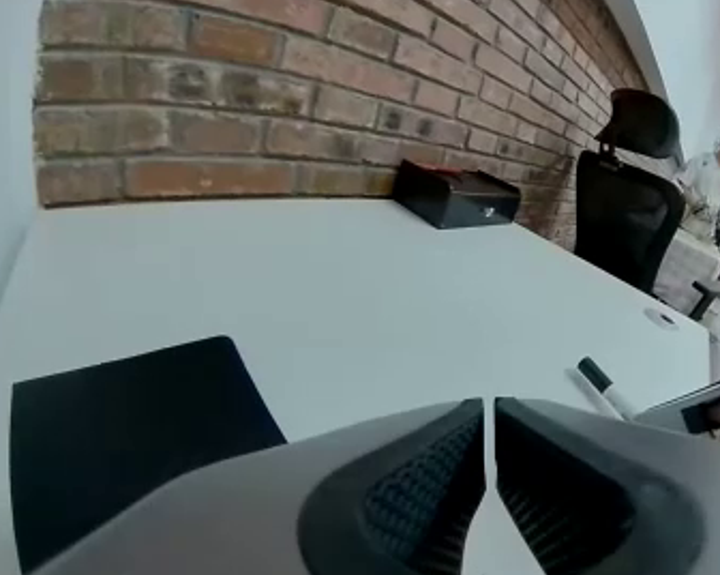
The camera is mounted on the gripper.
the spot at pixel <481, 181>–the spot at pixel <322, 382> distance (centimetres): 56.1
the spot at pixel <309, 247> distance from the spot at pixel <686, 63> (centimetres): 201.5
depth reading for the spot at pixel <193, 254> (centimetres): 34.3
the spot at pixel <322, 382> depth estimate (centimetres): 23.8
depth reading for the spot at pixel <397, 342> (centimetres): 28.3
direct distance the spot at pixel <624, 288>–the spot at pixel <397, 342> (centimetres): 46.5
